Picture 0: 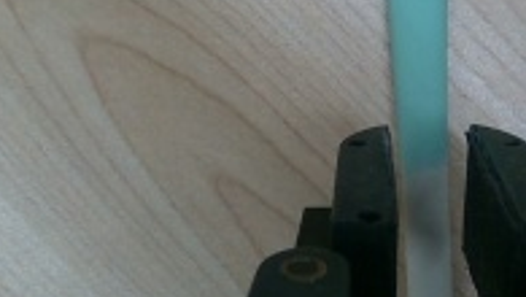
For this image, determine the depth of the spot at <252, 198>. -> Roughly 12.6 cm
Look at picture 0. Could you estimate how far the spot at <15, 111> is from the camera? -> Roughly 13.2 cm
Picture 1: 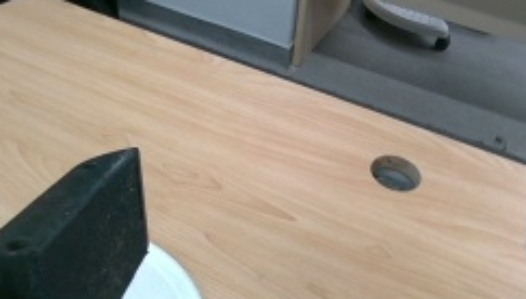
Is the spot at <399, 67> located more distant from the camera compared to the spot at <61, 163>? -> Yes
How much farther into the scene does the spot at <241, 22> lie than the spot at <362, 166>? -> Roughly 119.5 cm
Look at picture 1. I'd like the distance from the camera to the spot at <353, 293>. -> Roughly 35.2 cm
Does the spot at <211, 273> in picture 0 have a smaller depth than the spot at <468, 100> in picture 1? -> Yes
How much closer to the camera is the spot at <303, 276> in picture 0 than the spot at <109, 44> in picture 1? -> 51.7 cm
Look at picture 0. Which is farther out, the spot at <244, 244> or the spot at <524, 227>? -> The spot at <244, 244>
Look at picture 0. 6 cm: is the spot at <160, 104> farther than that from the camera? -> Yes
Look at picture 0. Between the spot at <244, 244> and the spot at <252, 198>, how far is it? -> Roughly 1.0 cm
